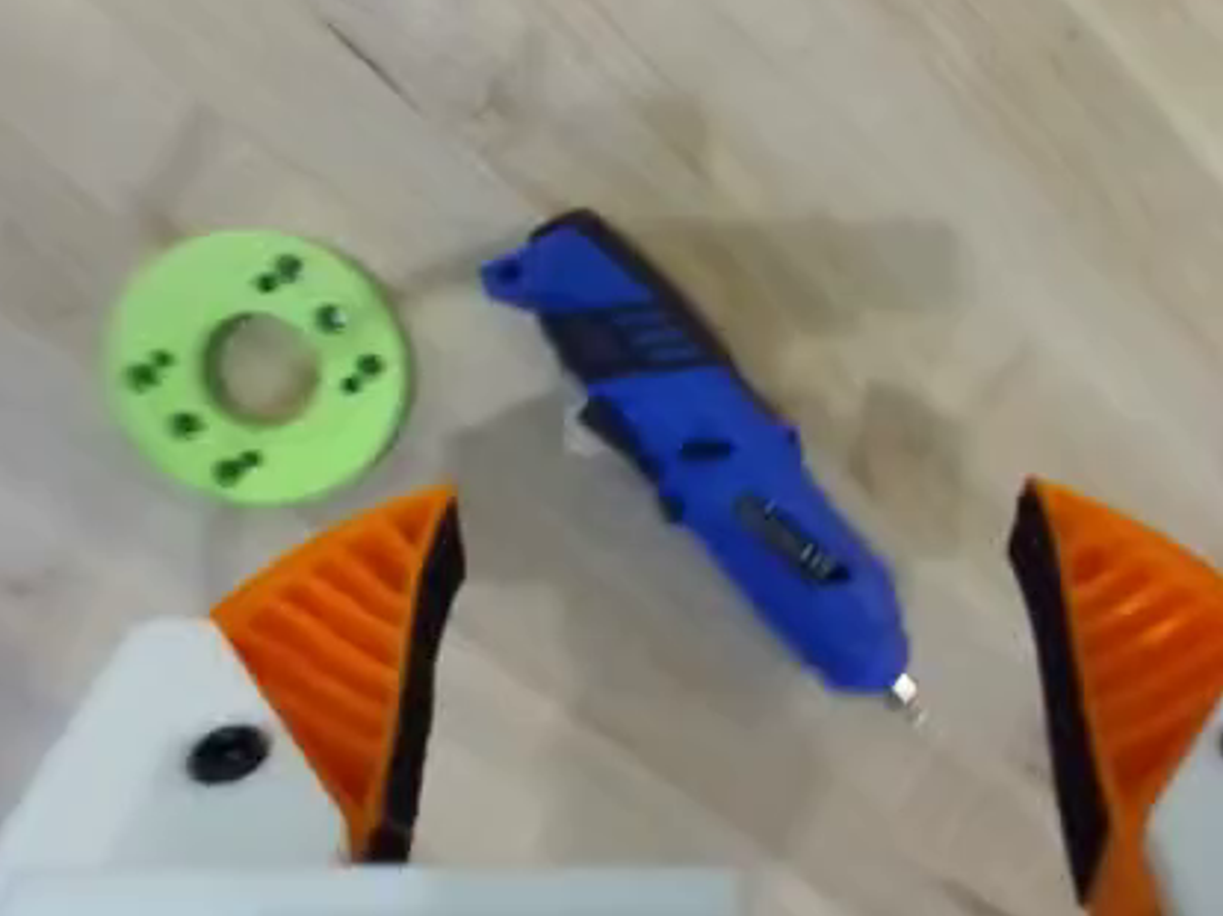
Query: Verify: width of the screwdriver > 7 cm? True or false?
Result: false
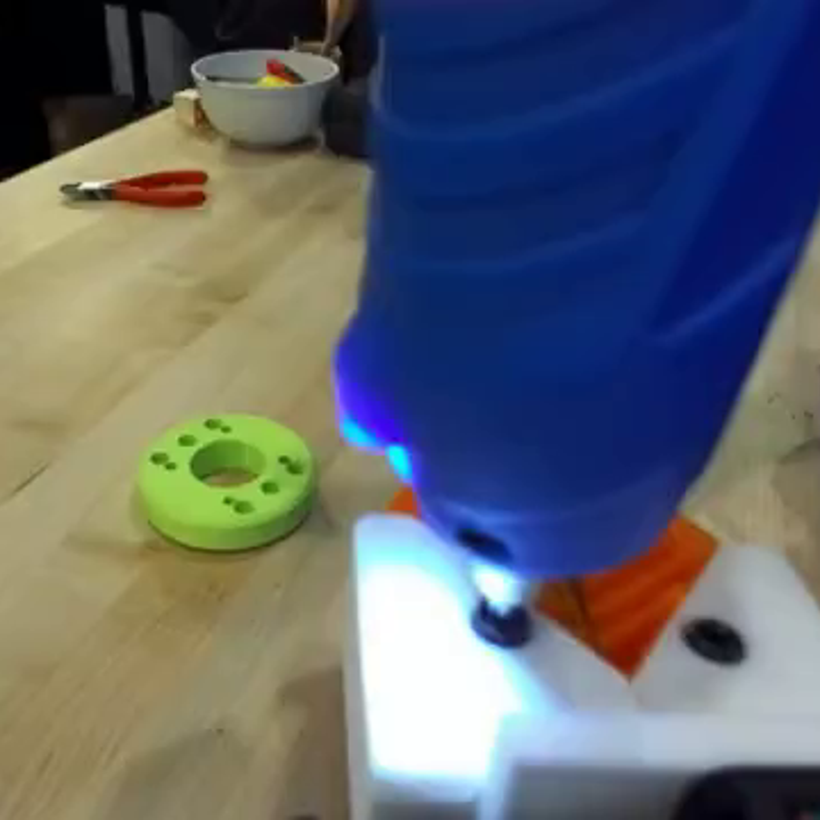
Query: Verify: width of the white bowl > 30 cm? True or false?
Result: false
